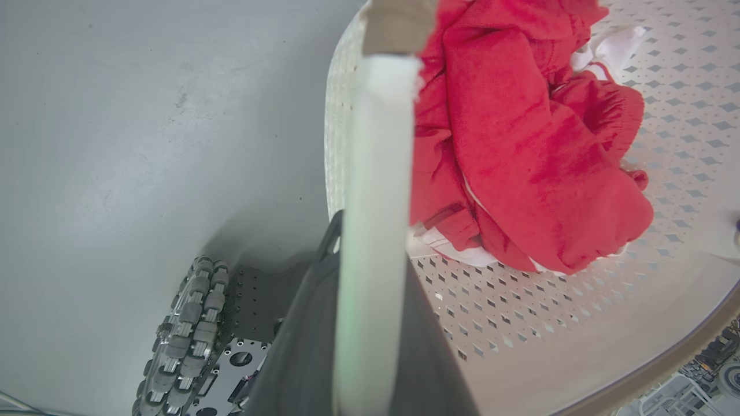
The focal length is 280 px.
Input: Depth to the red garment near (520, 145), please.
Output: About 7.8 inches.
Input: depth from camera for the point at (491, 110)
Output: About 7.4 inches.
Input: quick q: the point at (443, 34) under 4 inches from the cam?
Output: No.
